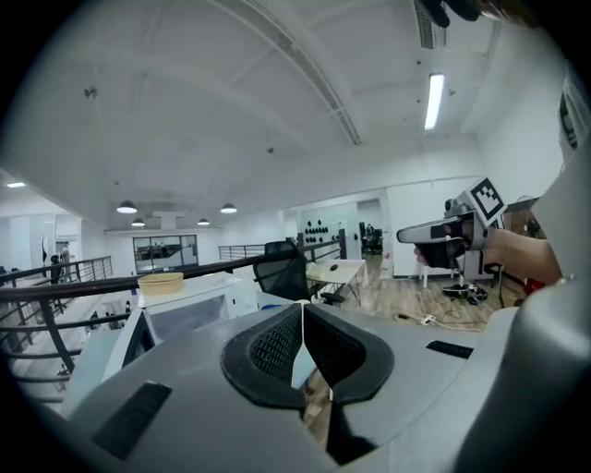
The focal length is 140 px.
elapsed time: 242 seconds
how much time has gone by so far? 242 seconds
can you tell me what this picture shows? a fisheye view past black gripper fingers into a bright indoor space with a railing, a white box-like object, a chair and a table, and someone's arm with a handheld device on the right.
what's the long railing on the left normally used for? keeping people from falling
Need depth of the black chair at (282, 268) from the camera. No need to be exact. I'd estimate 4 feet.
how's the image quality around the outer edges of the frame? dark and curved, like a fisheye lens
